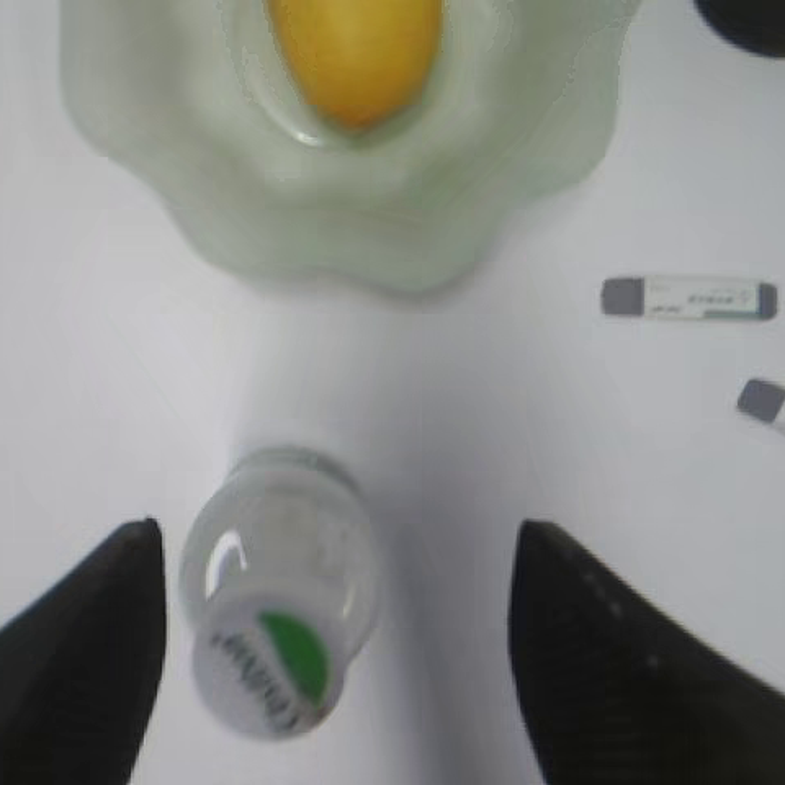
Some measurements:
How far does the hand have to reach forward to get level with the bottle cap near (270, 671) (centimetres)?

2.9 cm

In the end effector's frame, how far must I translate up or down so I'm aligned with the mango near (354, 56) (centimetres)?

Up: 7.4 cm

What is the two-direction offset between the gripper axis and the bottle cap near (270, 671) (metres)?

Left: 0.012 m, then down: 0.040 m

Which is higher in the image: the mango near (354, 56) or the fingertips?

The mango near (354, 56)

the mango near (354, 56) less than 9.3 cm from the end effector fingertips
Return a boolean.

False

